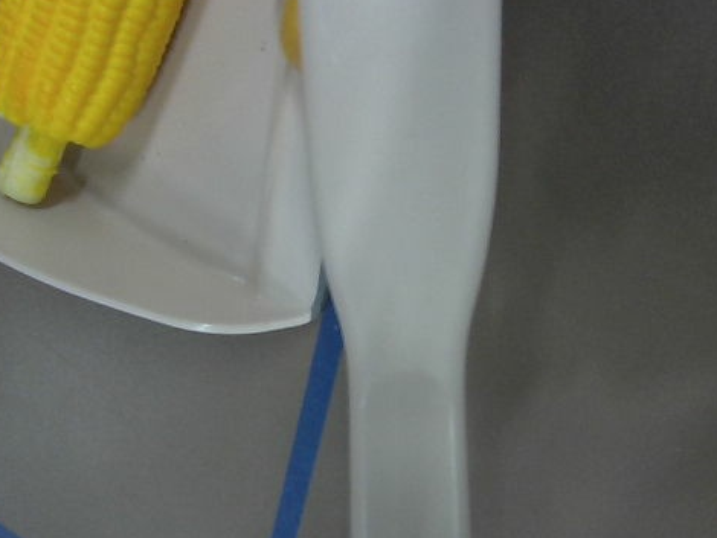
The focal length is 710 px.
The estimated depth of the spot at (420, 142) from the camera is 10.9 cm.
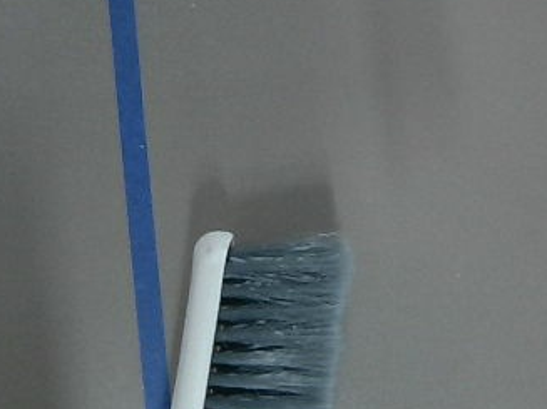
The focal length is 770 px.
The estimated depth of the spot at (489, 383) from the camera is 32.6 cm.
